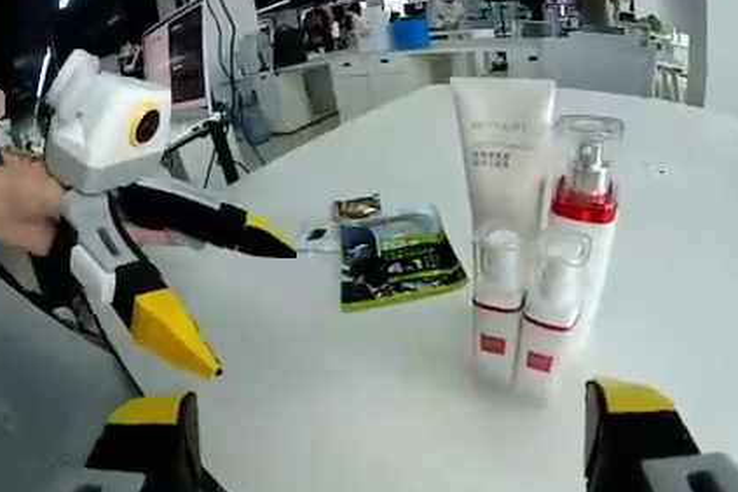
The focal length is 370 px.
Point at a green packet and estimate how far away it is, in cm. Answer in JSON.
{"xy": [400, 257], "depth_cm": 37.2}
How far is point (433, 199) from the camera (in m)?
0.474
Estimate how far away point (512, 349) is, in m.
0.194
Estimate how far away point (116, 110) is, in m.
0.151
